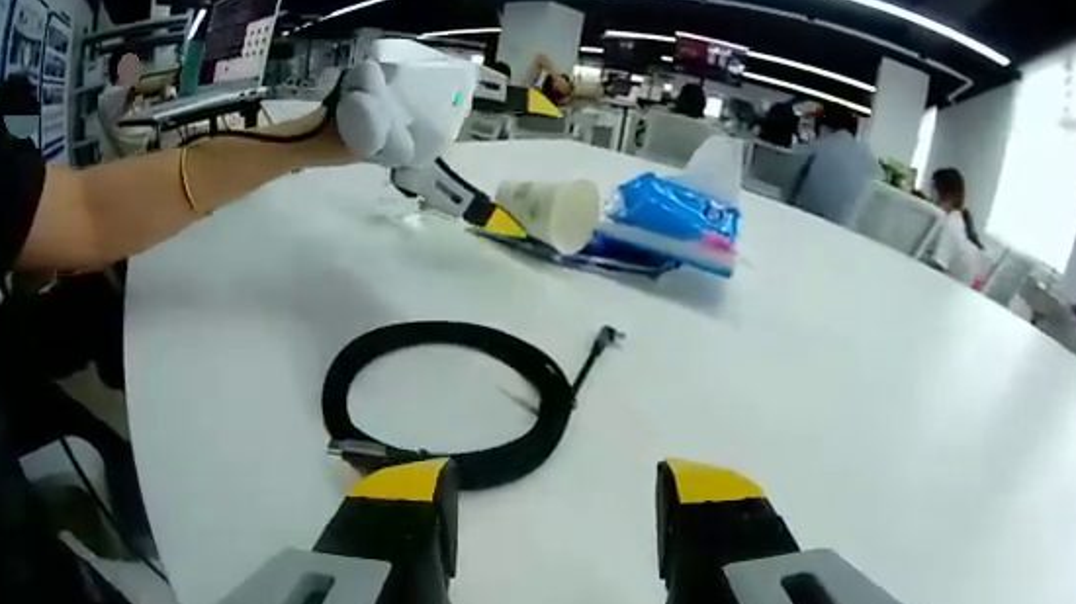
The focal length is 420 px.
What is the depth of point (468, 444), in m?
0.184
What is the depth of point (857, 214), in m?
1.066
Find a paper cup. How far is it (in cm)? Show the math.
Pixel: (560, 214)
Edges: (547, 182), (547, 241)
Span in the image = 241 − 182 = 59 px
Real span ≈ 5.4 cm
Distance = focal length × real span / span in the image = 420 × 5.4 / 59 = 38.4 cm
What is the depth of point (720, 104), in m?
3.244
